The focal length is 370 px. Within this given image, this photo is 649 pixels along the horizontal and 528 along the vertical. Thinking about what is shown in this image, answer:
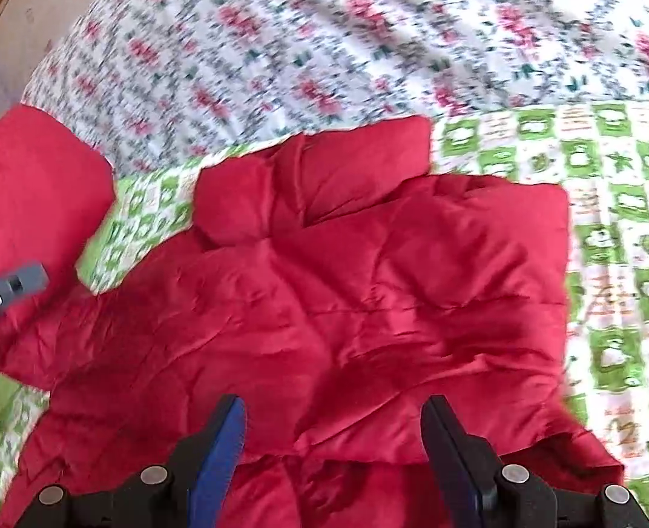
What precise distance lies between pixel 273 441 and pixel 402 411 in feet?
0.218

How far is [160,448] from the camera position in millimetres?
206

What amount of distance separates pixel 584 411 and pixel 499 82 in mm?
314

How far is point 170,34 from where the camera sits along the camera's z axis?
370mm

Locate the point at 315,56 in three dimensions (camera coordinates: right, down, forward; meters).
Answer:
(-0.011, -0.227, 0.361)

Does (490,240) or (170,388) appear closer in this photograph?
(490,240)

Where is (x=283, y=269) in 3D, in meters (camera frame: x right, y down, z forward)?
(-0.029, 0.004, 0.264)

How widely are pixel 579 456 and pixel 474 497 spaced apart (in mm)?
99

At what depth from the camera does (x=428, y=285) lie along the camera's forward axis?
0.205 meters

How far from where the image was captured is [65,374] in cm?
28.4

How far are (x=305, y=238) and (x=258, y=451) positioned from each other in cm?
14.5

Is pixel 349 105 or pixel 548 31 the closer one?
pixel 548 31

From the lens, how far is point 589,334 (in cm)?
18.2

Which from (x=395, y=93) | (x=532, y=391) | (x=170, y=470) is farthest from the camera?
(x=395, y=93)

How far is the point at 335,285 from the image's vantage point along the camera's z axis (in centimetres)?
23.7

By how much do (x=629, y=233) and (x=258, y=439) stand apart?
290mm

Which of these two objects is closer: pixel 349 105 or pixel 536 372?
pixel 536 372

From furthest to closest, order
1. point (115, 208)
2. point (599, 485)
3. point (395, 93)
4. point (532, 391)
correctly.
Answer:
1. point (115, 208)
2. point (395, 93)
3. point (532, 391)
4. point (599, 485)

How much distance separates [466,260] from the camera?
19.2 centimetres

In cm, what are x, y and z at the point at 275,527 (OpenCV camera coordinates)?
(-2.5, 13.1, 15.1)

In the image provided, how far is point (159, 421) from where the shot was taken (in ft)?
0.678

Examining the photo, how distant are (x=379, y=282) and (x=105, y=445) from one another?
237mm

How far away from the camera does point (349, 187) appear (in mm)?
314
